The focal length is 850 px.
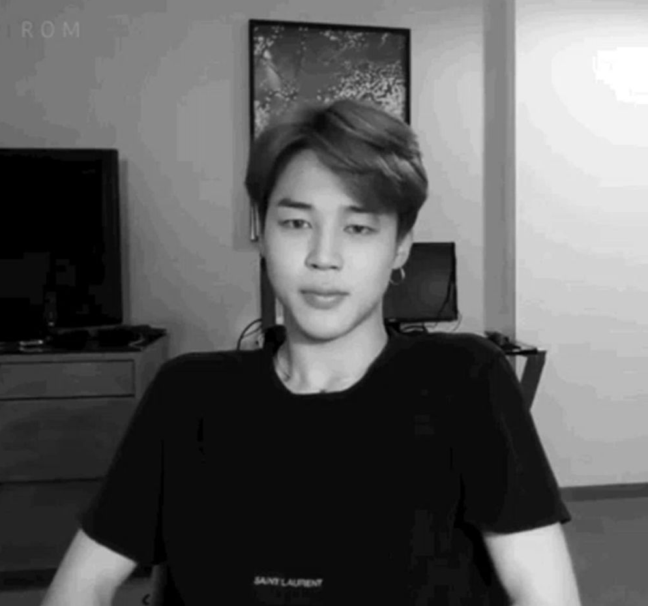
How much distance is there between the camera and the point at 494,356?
1.03 meters

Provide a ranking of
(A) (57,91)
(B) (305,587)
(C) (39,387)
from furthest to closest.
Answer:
(A) (57,91), (C) (39,387), (B) (305,587)

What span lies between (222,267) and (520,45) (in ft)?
5.00

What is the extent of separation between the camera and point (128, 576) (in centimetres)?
104

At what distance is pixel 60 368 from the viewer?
2.84 metres

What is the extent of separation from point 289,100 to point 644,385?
1945 mm

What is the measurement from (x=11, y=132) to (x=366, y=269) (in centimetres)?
279

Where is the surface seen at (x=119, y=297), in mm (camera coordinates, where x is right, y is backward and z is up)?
(-802, -3322, 21)

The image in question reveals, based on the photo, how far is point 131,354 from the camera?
287 centimetres

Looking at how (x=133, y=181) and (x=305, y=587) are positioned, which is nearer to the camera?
(x=305, y=587)

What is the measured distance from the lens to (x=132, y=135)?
11.3ft

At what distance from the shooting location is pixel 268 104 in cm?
348

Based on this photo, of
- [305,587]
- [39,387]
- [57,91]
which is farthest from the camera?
[57,91]

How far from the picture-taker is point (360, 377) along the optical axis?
103 cm

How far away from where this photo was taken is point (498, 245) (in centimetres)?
367

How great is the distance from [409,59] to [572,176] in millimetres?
843

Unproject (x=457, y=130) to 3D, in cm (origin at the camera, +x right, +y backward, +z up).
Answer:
(58, -364, 74)

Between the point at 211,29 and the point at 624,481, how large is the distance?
2602 millimetres

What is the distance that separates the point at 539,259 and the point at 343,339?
8.80ft

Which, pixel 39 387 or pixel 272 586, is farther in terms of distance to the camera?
pixel 39 387

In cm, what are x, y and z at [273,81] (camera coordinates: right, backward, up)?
(-21, -347, 91)

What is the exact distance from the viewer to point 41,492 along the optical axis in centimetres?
295

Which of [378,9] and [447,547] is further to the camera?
[378,9]
